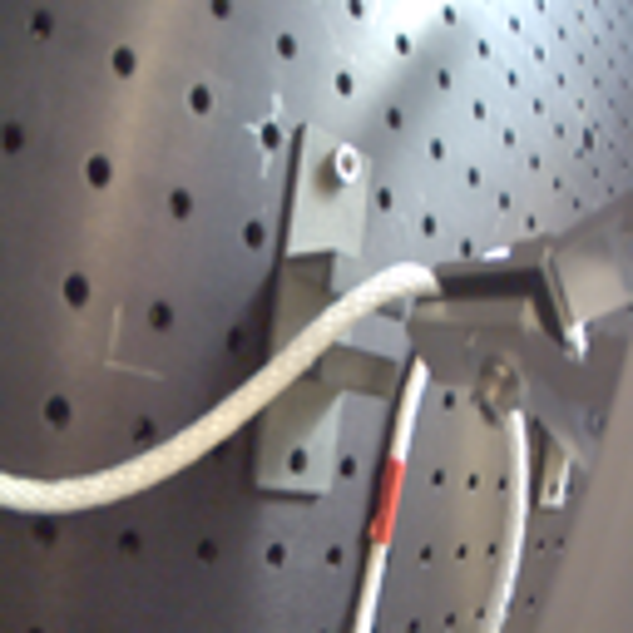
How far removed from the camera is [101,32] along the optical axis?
0.408 feet

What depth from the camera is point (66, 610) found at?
0.400 feet

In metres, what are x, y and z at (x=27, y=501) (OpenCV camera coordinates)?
(-0.072, 0.034, 0.111)

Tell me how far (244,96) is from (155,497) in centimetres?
9.2

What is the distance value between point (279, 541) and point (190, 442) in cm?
5.1

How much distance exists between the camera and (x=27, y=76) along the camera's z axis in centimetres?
11.3

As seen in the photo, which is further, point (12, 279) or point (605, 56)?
point (605, 56)

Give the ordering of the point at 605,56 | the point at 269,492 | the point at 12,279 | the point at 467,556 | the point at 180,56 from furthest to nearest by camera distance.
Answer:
the point at 605,56, the point at 467,556, the point at 269,492, the point at 180,56, the point at 12,279

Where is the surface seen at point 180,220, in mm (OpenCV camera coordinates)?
(-39, -21, 141)

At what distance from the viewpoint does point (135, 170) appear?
0.132 meters

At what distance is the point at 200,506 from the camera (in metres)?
0.146

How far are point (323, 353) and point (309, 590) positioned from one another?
72 millimetres

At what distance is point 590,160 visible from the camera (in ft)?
0.954

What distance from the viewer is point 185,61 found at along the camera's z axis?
14.0cm

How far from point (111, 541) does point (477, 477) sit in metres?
0.159

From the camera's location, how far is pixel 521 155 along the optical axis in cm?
24.0

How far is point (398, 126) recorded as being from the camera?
191mm

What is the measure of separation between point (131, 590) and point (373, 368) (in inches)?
3.32

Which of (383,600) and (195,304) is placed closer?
(195,304)

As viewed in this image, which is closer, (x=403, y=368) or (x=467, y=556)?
(x=403, y=368)

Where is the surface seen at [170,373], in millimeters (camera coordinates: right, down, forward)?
(-42, 11, 140)

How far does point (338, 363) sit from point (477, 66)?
14.0 centimetres

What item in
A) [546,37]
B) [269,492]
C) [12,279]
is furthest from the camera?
[546,37]
